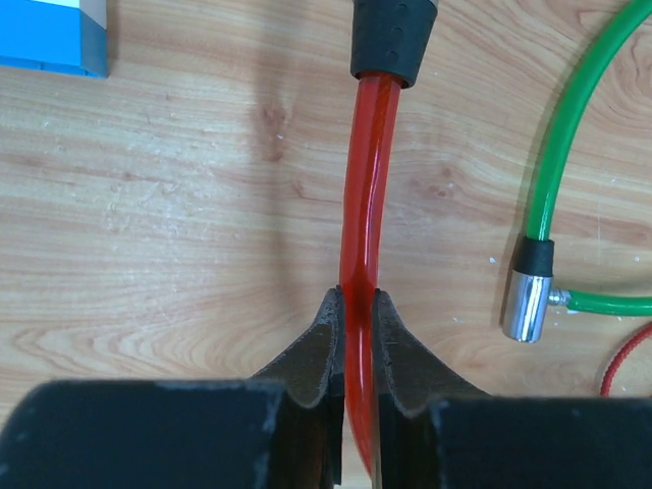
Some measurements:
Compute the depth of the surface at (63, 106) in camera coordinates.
It's about 195 mm away.
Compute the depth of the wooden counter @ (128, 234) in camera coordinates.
It's about 210 mm away.
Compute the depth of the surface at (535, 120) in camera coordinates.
It's about 230 mm away.
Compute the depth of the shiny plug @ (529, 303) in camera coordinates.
It's about 233 mm away.
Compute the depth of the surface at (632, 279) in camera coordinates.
It's about 263 mm away.
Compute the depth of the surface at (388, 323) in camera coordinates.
It's about 115 mm away.
